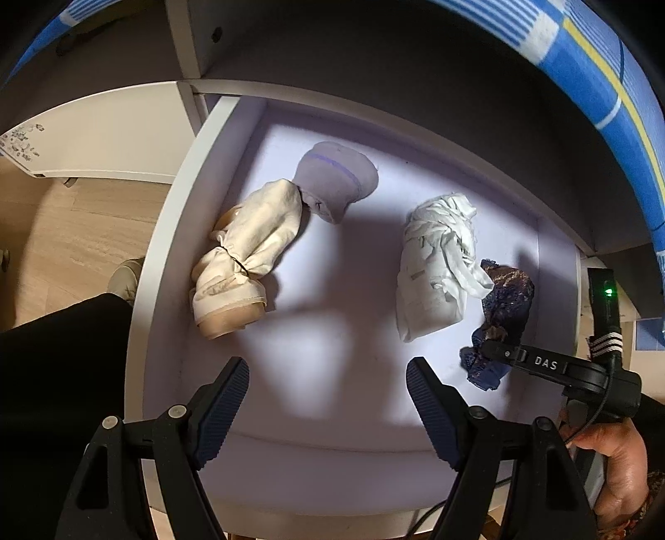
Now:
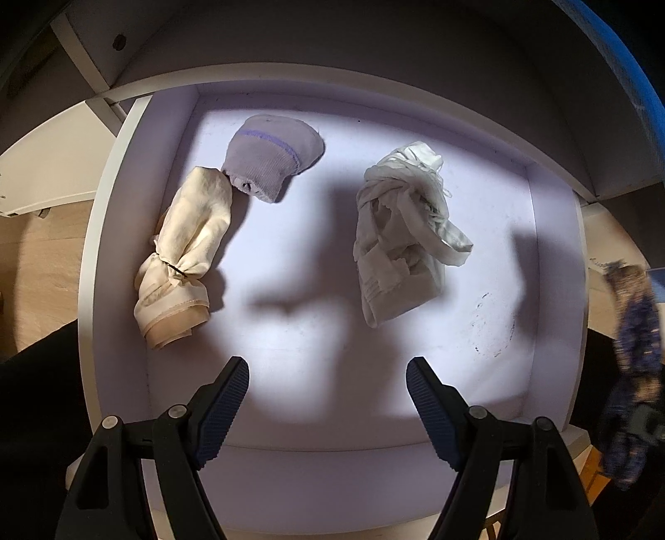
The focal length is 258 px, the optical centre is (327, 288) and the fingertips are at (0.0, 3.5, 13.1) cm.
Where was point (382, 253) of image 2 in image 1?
[427, 282]
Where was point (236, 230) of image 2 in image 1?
[295, 241]
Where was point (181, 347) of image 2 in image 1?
[225, 340]
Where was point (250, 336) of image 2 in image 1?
[292, 338]
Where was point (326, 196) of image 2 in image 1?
[375, 224]
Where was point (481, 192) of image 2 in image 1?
[498, 237]
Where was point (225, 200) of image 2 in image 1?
[298, 214]
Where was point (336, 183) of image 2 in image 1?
[384, 214]
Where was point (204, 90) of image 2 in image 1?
[276, 105]
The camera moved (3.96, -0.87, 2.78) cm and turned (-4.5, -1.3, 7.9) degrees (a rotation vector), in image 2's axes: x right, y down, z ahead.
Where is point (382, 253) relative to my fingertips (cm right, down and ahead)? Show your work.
Same point in image 1: (427, 282)
Lens distortion: too large to triangulate
Depth by eye: about 16.8 cm
Right of the camera = (x - centre x) * depth / focal length = (382 - 327) * 16.8 / 258 = 3.6 cm
Down from the camera = (y - centre y) * depth / focal length = (253 - 288) * 16.8 / 258 = -2.3 cm
From the fingertips = (right, down, depth) - fingertips = (3.6, -2.3, 16.8) - (0.0, 3.5, 13.1) = (3.6, -5.8, 3.7) cm
Between the fingers? no
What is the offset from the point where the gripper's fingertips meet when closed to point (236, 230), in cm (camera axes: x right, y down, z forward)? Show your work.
Same point in image 1: (295, 241)
Lens distortion: too large to triangulate
Depth by eye: about 18.4 cm
Right of the camera: about -6.9 cm
Down from the camera: about -4.4 cm
From the fingertips = (right, down, depth) - fingertips = (-6.9, -4.4, 18.4) - (0.0, 3.5, 13.1) = (-6.9, -7.9, 5.3) cm
Between the fingers? no
